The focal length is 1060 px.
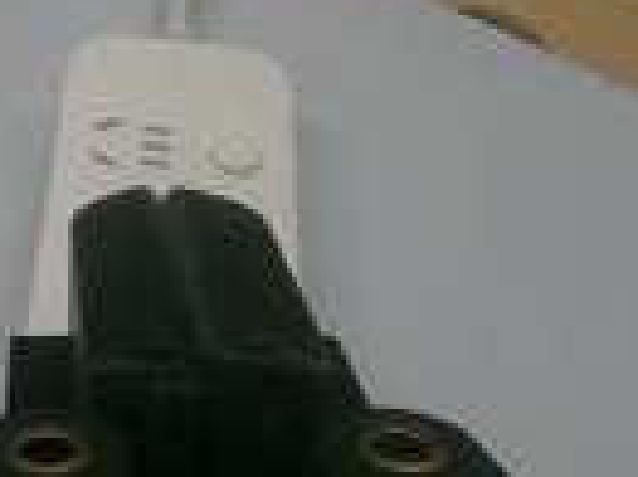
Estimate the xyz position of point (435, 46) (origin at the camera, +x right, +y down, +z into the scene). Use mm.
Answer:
(39, -69, 401)

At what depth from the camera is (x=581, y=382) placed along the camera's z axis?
31.9 cm

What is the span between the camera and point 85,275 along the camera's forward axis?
0.088 m

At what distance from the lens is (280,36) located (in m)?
0.387

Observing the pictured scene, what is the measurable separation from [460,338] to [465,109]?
0.097 metres

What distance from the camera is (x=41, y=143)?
0.328 meters

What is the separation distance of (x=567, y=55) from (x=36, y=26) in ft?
0.685

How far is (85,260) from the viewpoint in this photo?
0.090 meters

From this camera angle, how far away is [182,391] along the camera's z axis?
0.247ft

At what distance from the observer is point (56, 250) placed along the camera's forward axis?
0.867 feet

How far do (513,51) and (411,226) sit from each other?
0.101 m

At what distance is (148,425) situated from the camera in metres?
0.075

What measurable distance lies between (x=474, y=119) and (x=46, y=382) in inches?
12.18

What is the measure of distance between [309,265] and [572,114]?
0.123 m

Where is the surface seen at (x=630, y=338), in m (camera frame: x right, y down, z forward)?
(0.085, 0.028, 0.334)

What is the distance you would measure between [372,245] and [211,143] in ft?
0.204

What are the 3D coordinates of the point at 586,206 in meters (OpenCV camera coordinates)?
(0.081, -0.010, 0.365)

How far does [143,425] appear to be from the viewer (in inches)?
2.97
